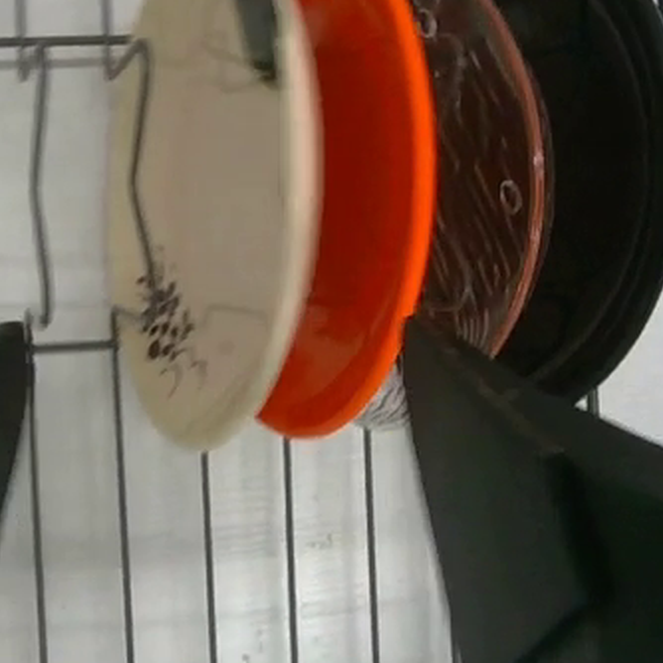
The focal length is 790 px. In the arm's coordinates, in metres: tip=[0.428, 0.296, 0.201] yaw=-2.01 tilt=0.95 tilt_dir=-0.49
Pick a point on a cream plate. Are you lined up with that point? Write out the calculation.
Cream plate: pixel (231, 139)
Where the gripper would land, going straight down: (207, 325)
Offset right in the picture ≈ 0.005 m
Offset up in the picture ≈ 0.046 m
Picture right, in the arm's axes = (cos(yaw), sin(yaw)) = (cos(-2.01), sin(-2.01)) = (-0.425, -0.905)
Picture up, in the arm's axes = (-sin(yaw), cos(yaw)) = (0.905, -0.425)
Move = offset right * picture right + offset up * picture up = 0.005 * (-0.425, -0.905) + 0.046 * (0.905, -0.425) = (0.040, -0.024) m
Target = tip + move = (0.428, 0.296) + (0.040, -0.024) = (0.468, 0.272) m
Length of the move = sqrt(0.040^2 + (-0.024)^2) = 0.047 m
Lined up (within 0.02 m)? 0.047 >= 0.02, so no
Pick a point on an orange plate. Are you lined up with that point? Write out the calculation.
Orange plate: pixel (364, 34)
Where the gripper would land, going straight down: (207, 325)
Offset right in the picture ≈ 0.036 m
Offset up in the picture ≈ 0.069 m
Picture right, in the arm's axes = (cos(yaw), sin(yaw)) = (cos(-2.01), sin(-2.01)) = (-0.425, -0.905)
Picture up, in the arm's axes = (-sin(yaw), cos(yaw)) = (0.905, -0.425)
Move = offset right * picture right + offset up * picture up = 0.036 * (-0.425, -0.905) + 0.069 * (0.905, -0.425) = (0.047, -0.062) m
Target = tip + move = (0.428, 0.296) + (0.047, -0.062) = (0.475, 0.234) m
Length of the move = sqrt(0.047^2 + (-0.062)^2) = 0.078 m
Lined up (within 0.02 m)? 0.078 >= 0.02, so no
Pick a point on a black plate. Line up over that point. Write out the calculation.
Black plate: pixel (580, 10)
Where the gripper would land, going straight down: (207, 325)
Offset right in the picture ≈ 0.093 m
Offset up in the picture ≈ 0.078 m
Picture right, in the arm's axes = (cos(yaw), sin(yaw)) = (cos(-2.01), sin(-2.01)) = (-0.425, -0.905)
Picture up, in the arm's axes = (-sin(yaw), cos(yaw)) = (0.905, -0.425)
Move = offset right * picture right + offset up * picture up = 0.093 * (-0.425, -0.905) + 0.078 * (0.905, -0.425) = (0.031, -0.117) m
Target = tip + move = (0.428, 0.296) + (0.031, -0.117) = (0.459, 0.179) m
Length of the move = sqrt(0.031^2 + (-0.117)^2) = 0.121 m
Lined up before the move (within 0.02 m)? 0.121 >= 0.02, so no
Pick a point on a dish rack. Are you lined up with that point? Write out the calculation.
Dish rack: pixel (259, 570)
Where the gripper would land, going straight down: (207, 325)
Offset right in the picture ≈ 0.022 m
Offset up in the picture ≈ -0.100 m
Picture right, in the arm's axes = (cos(yaw), sin(yaw)) = (cos(-2.01), sin(-2.01)) = (-0.425, -0.905)
Picture up, in the arm's axes = (-sin(yaw), cos(yaw)) = (0.905, -0.425)
Move = offset right * picture right + offset up * picture up = 0.022 * (-0.425, -0.905) + (-0.100) * (0.905, -0.425) = (-0.100, 0.023) m
Target = tip + move = (0.428, 0.296) + (-0.100, 0.023) = (0.328, 0.319) m
Length of the move = sqrt((-0.100)^2 + 0.023^2) = 0.103 m
Lined up (within 0.02 m)? 0.103 >= 0.02, so no
